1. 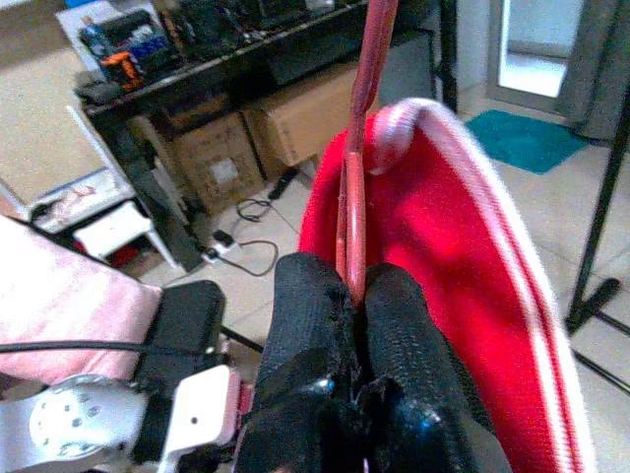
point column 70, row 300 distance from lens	0.757 m
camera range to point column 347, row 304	0.073 m
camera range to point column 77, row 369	0.727 m
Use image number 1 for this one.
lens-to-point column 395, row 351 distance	0.063 m
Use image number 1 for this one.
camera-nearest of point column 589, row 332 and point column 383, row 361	Point column 383, row 361
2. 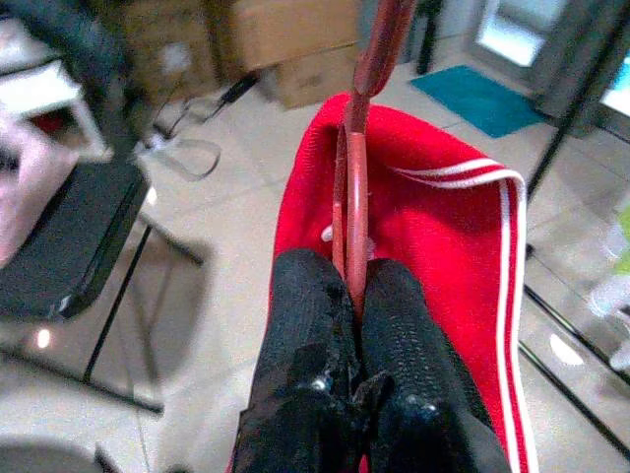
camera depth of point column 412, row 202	0.121 m
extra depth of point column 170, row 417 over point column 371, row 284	0.783 m
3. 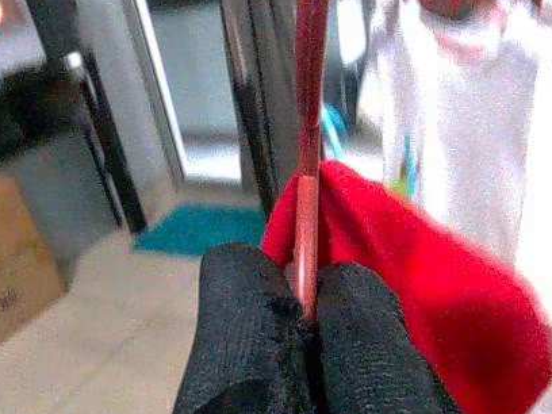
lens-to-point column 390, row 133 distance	0.790 m
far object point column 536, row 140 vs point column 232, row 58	Point column 232, row 58
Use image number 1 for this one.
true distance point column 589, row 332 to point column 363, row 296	1.117 m
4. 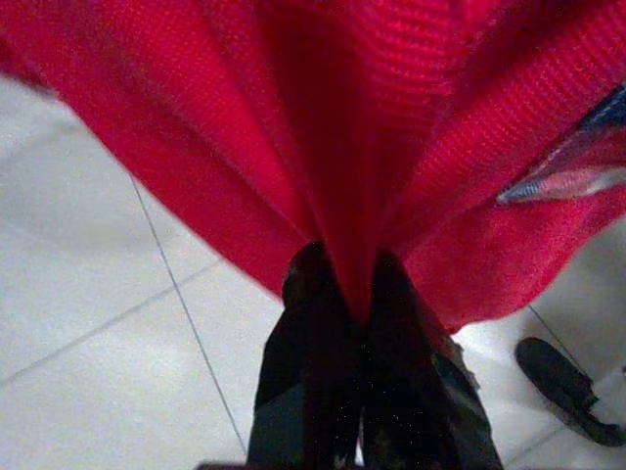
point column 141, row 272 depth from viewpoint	0.818 m
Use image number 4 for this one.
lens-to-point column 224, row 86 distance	0.063 m
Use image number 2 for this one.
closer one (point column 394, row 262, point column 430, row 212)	Point column 394, row 262
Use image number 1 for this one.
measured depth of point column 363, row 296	0.081 m
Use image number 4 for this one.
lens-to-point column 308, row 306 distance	0.064 m
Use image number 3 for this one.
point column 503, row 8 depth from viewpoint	0.594 m
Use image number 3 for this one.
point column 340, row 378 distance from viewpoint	0.065 m
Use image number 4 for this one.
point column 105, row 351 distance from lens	0.769 m
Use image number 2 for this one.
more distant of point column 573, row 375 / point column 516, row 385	Point column 573, row 375
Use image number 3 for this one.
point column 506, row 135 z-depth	0.568 m
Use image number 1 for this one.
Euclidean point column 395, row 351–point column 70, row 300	0.852 m
